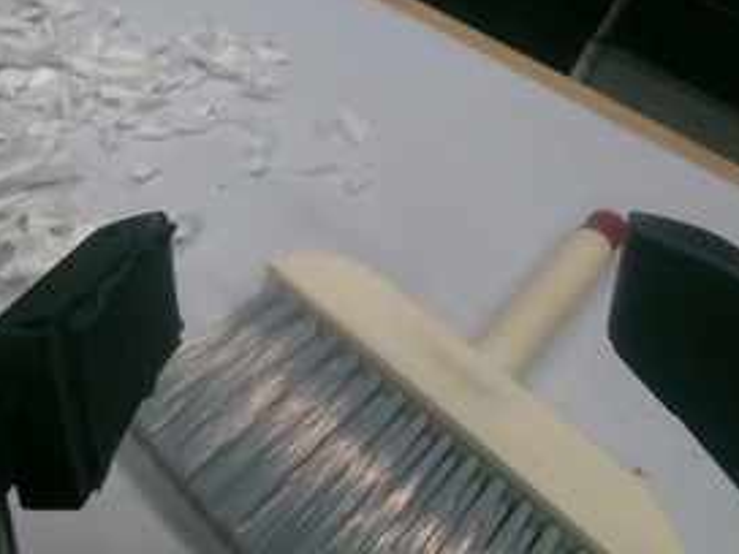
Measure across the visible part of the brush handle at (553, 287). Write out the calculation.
Real size ≈ 2.3 cm
Edges: (536, 272), (575, 306)
Size in the image = sqrt((575 - 536)^2 + (306 - 272)^2) = 52 px
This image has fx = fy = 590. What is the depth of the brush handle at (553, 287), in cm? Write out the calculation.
Depth = focal length * real size / size in the image = 590 * 2.3 / 52 = 26.1 cm
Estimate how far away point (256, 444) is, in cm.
17.3
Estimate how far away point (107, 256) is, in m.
0.080
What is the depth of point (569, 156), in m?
0.380
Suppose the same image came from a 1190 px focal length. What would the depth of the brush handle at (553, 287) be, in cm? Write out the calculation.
Depth = focal length * real size / size in the image = 1190 * 2.3 / 52 = 52.6 cm
